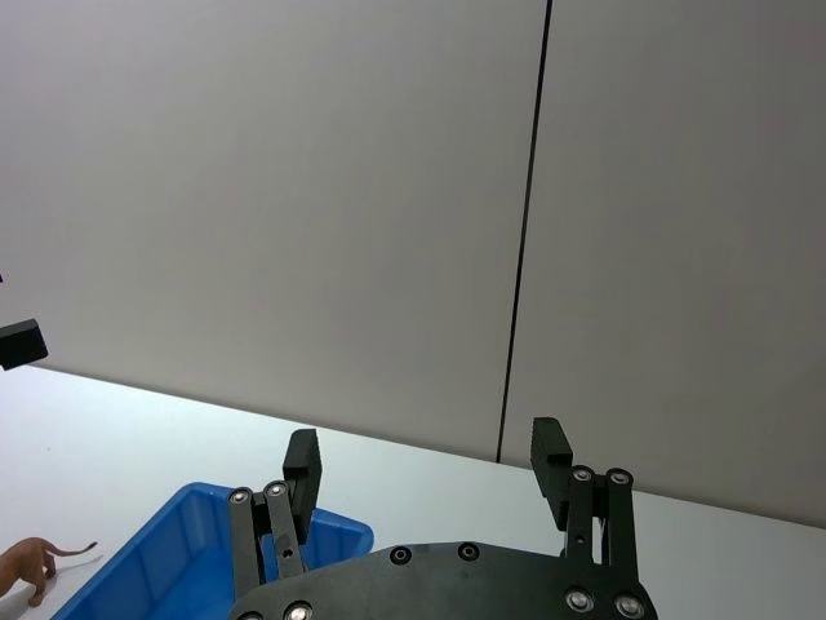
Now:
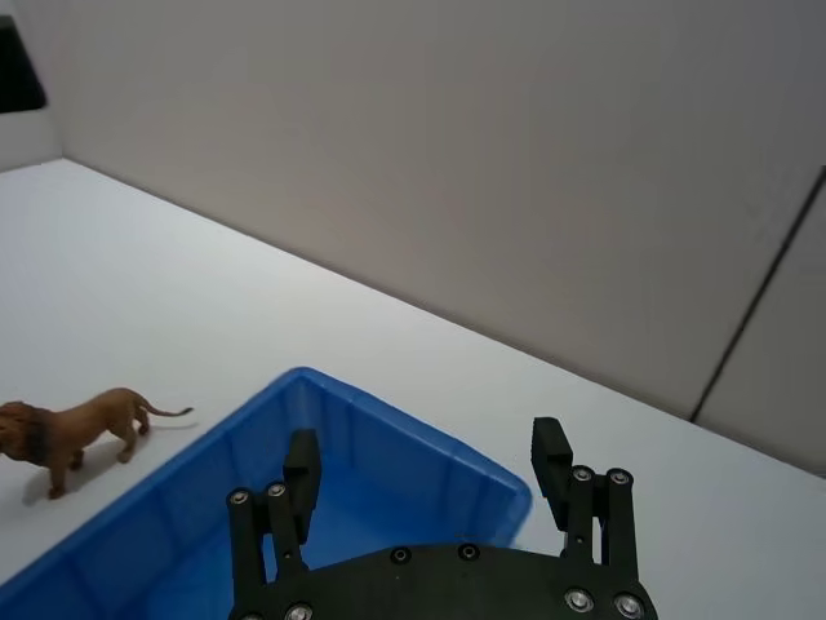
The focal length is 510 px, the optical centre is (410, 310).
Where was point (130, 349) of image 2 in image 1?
[23, 507]
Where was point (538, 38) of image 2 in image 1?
[335, 219]
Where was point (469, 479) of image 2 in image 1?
[330, 534]
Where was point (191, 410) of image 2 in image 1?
[95, 544]
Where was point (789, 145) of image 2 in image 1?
[494, 273]
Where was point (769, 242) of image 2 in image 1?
[503, 331]
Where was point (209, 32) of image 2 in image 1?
[75, 223]
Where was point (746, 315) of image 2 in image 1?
[506, 380]
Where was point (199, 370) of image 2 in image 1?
[96, 510]
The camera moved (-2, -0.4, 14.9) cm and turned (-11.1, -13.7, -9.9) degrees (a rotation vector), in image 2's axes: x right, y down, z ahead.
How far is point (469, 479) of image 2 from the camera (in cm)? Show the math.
In image 1: (330, 534)
Lens distortion: small
Corrected for the turn = (330, 534) rotated by (11.1, 13.7, 9.9) degrees = (427, 416)
Parallax in y = 416 − 479 = -63 px
Pixels from centre = 416 − 310 = 106 px
Depth = (focal length × move down − pixels from centre × move ahead) / parallax = (510 × (-0.4) − 106 × 14.9) / (-63) = (-204 − 1579.4) / (-63) = -1783.4 / (-63) = 28.3 cm
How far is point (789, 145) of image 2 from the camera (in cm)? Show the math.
In image 1: (494, 273)
Lens distortion: small
Corrected for the turn = (494, 273) rotated by (11.1, 13.7, 9.9) degrees = (647, 193)
Parallax in x = 647 − 789 = -142 px
Pixels from centre = 647 − 410 = 237 px
Depth = (focal length × move right − pixels from centre × move ahead) / parallax = (510 × (-2) − 237 × 14.9) / (-142) = (-1020 − 3531.3) / (-142) = -4551.3 / (-142) = 32.1 cm
